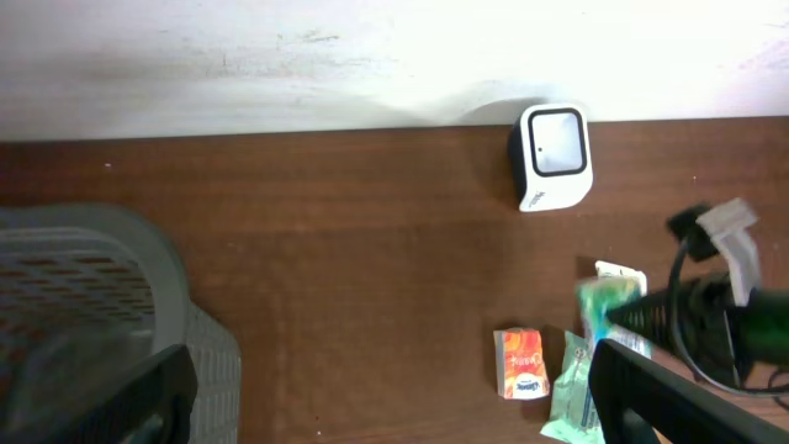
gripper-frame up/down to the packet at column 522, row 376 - 28.8cm down
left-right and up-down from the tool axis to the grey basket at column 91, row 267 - 21.5cm left and 7.9cm down
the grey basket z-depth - 28.0cm
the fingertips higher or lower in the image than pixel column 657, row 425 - higher
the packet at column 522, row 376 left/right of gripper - right
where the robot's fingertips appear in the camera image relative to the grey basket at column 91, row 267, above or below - below
